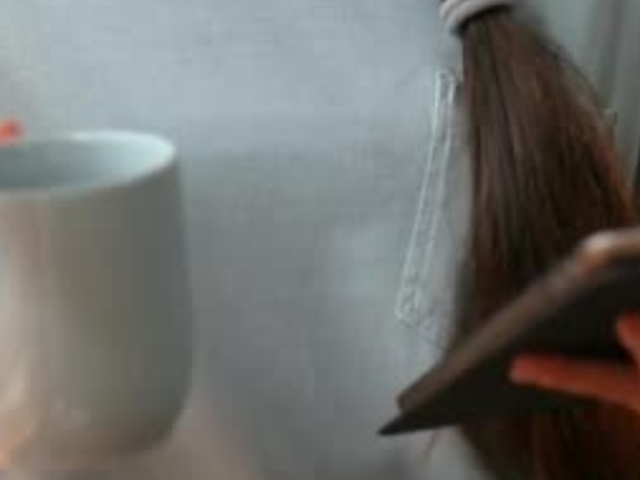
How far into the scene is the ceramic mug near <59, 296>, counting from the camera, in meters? About 0.856 meters
